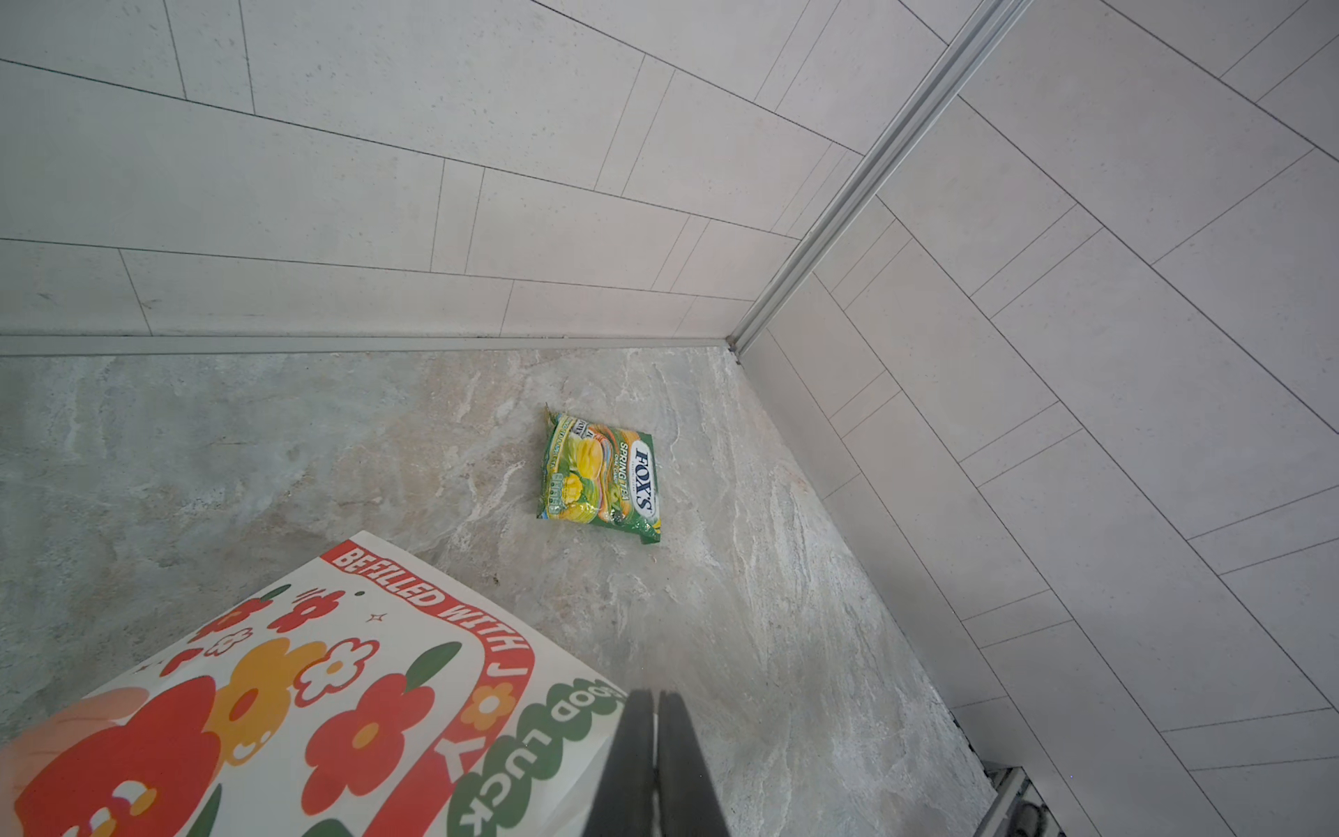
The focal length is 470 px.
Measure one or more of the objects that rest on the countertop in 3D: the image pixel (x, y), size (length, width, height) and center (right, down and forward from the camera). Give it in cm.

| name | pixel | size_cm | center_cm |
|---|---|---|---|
| green candy packet | [601, 475] | [13.8, 11.8, 3.6] | [-7.8, 6.7, 53.4] |

